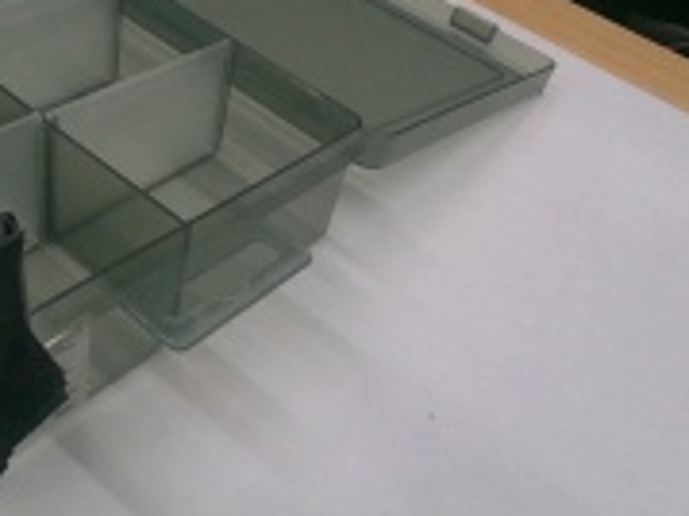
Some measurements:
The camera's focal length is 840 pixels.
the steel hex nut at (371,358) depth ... Not visible
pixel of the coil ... Not in frame
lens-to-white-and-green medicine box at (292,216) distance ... Not visible
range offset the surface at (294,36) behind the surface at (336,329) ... 10.4 cm
